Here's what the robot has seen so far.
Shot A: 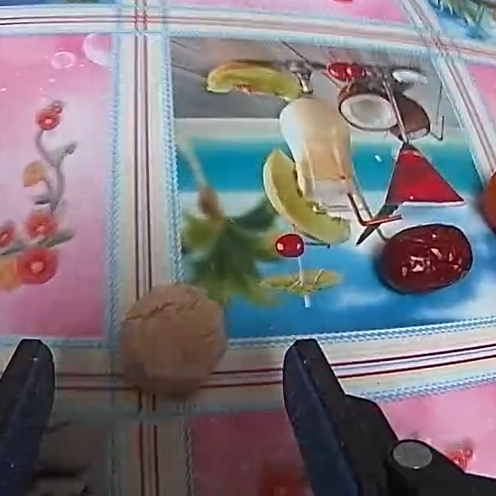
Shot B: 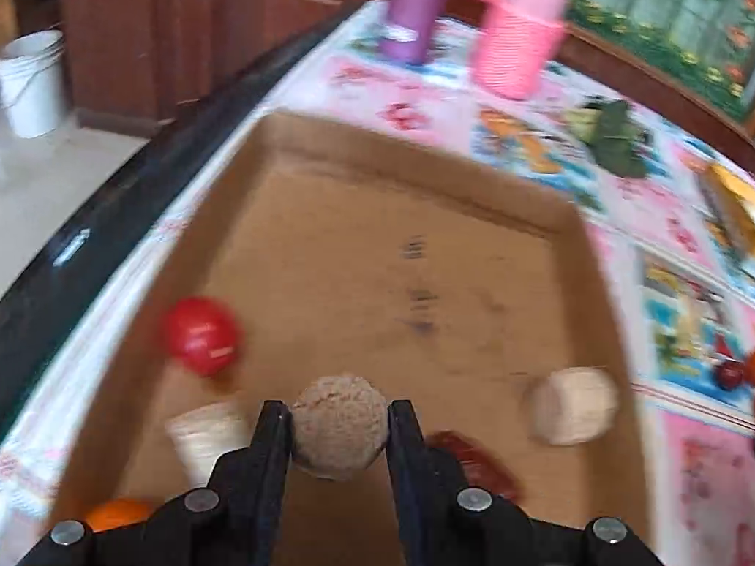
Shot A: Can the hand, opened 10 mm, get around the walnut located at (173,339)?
Nope.
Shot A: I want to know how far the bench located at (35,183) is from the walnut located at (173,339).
74 mm
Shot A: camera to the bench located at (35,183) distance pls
About 172 mm.
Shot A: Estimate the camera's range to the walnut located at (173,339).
The camera is 130 mm from the walnut located at (173,339).
